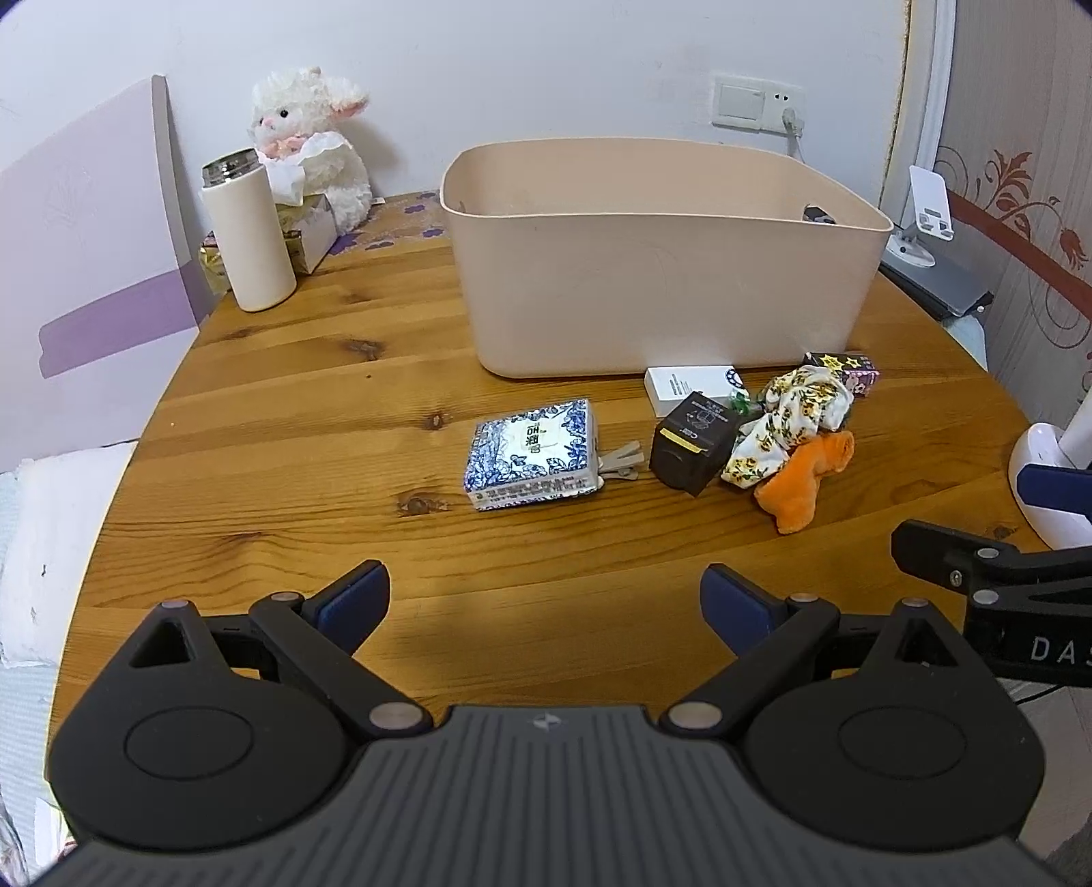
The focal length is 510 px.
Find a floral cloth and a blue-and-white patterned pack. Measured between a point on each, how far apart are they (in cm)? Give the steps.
Floral cloth: pixel (809, 398), depth ≈ 22.8 cm
Blue-and-white patterned pack: pixel (536, 454), depth ≈ 24.0 cm
Gap across the image ≈ 13.7 cm
Depth gap = 24.0 - 22.8 = 1.2 cm
Straight-line distance = sqrt(gap across the image^2 + depth gap^2) = sqrt(13.7^2 + 1.2^2) = 13.8 cm
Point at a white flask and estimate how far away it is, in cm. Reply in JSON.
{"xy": [237, 195], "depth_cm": 34.2}
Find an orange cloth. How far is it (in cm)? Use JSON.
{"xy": [790, 494], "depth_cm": 22.9}
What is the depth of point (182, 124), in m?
0.470
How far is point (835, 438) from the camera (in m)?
0.232
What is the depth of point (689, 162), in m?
0.392
